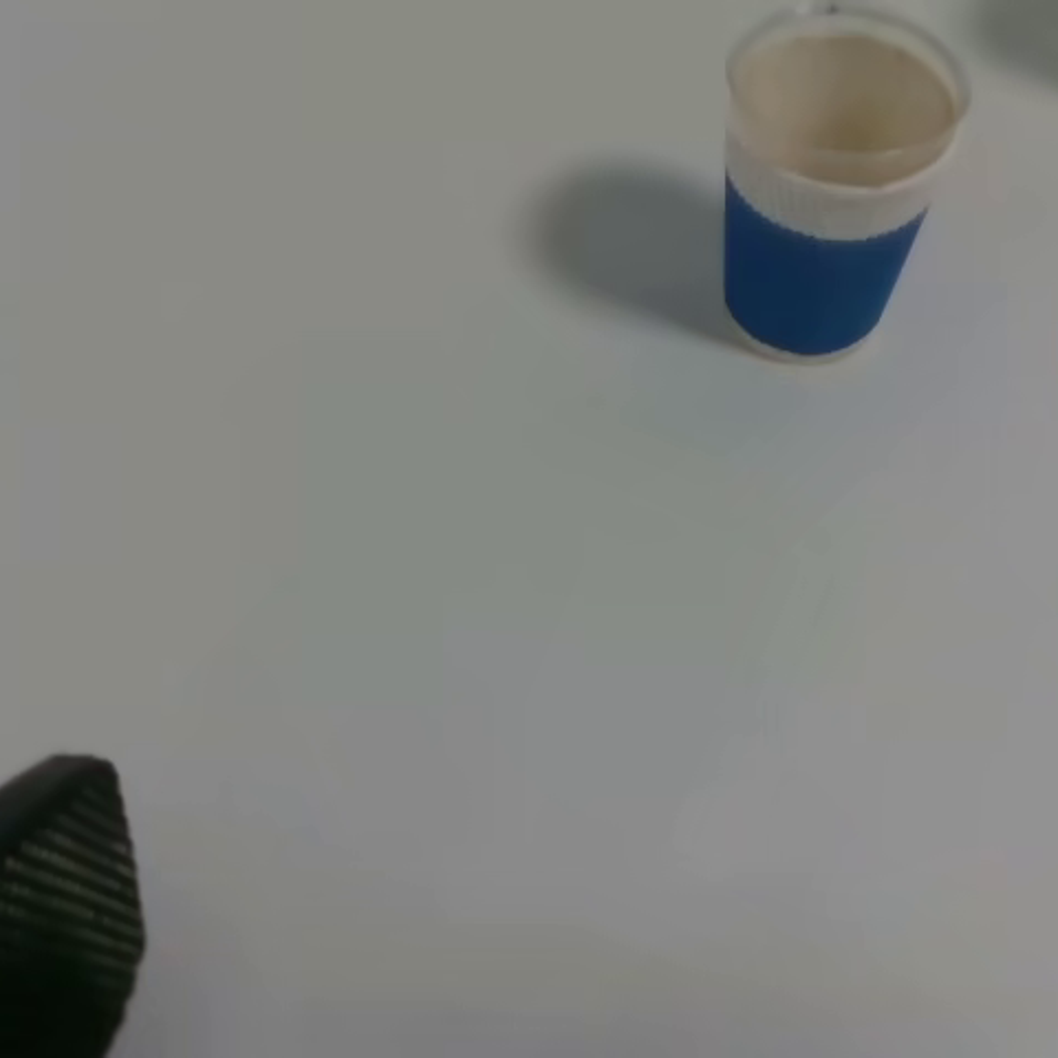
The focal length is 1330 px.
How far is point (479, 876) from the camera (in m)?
0.321
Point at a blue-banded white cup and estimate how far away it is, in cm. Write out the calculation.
Pixel: (851, 100)
Edge pixels: (727, 179), (932, 184)
Size in pixels = √((932 - 727)² + (184 - 179)²) = 205 px
Real size ≈ 5.5 cm
Distance = focal length · real size / size in pixels = 1330 · 5.5 / 205 = 35.7 cm
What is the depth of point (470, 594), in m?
0.371
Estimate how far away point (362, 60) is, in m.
0.505
